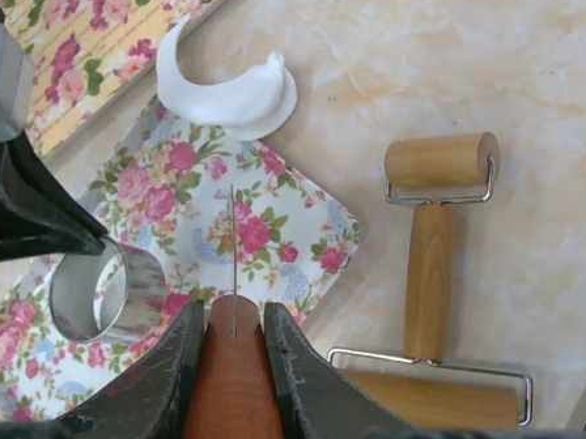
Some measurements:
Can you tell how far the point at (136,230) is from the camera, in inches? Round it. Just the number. 17
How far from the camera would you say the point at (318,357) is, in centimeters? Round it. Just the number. 10
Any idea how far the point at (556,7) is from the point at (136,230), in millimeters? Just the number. 331
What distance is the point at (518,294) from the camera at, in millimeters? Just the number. 338
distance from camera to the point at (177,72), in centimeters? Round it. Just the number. 44
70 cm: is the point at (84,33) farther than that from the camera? no
